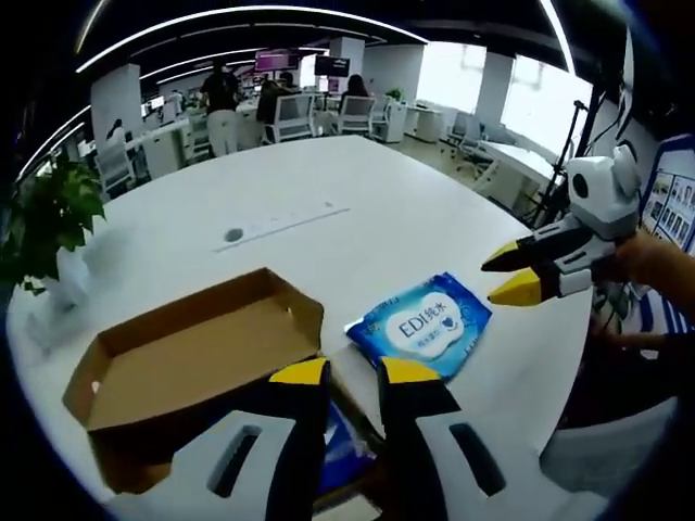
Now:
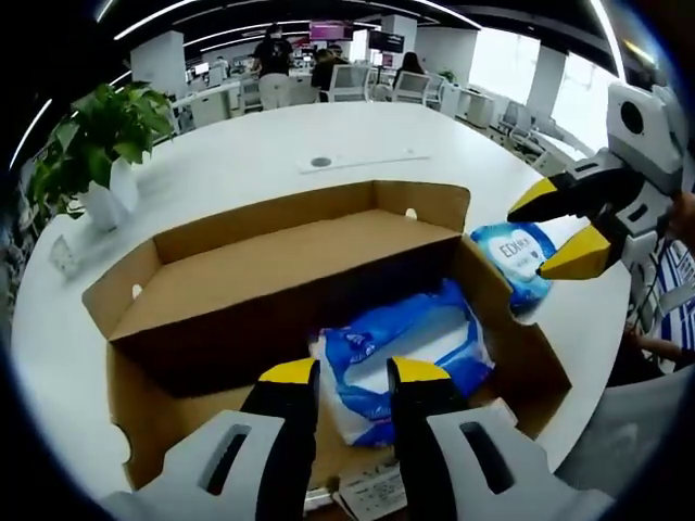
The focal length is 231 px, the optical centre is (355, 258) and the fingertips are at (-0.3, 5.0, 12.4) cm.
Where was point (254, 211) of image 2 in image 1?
[168, 310]
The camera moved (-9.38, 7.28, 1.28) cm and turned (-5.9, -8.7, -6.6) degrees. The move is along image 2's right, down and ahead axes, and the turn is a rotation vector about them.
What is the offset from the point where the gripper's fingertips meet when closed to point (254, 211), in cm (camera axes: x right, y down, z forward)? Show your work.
Same point in image 1: (168, 310)
Lens distortion: too large to triangulate
Depth ≈ 24.2 cm
Right of the camera ≈ -11.5 cm
Down from the camera ≈ -5.4 cm
From the fingertips = (right, down, depth) - fingertips = (-11.5, -5.4, 24.2) - (-0.3, 5.0, 12.4) = (-11.2, -10.4, 11.8) cm
If I closed now, would that point be between the fingertips? no
